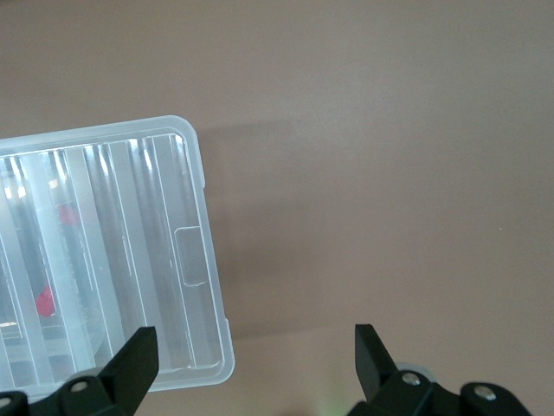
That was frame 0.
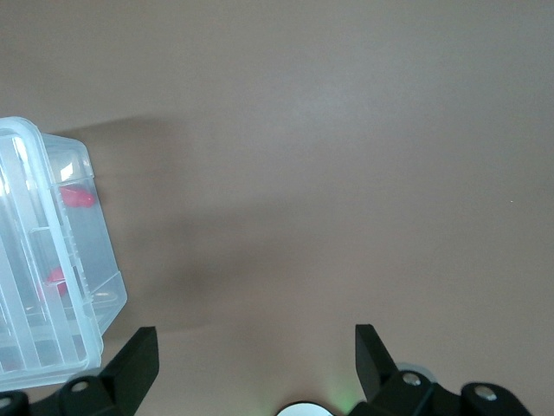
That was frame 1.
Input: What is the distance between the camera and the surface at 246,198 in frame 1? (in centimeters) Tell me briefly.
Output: Roughly 63.8 centimetres.
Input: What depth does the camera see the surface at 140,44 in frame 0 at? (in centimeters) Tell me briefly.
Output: Close to 59.4 centimetres.
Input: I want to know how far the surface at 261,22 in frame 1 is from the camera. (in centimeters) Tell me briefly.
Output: The surface at 261,22 in frame 1 sits about 57.8 centimetres away.
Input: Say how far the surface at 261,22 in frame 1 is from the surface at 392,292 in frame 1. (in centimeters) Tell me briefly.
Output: I get 56.0 centimetres.
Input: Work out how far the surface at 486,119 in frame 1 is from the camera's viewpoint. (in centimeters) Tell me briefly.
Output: That's 60.1 centimetres.
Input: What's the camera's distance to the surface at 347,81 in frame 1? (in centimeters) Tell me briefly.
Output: The depth is 59.4 centimetres.
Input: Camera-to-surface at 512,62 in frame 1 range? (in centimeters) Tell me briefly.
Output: 58.2 centimetres, roughly.
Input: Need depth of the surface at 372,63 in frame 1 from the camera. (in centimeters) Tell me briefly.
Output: The depth is 58.8 centimetres.
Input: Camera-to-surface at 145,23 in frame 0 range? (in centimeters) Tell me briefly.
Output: About 58.8 centimetres.
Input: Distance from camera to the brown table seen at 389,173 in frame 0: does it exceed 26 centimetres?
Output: Yes
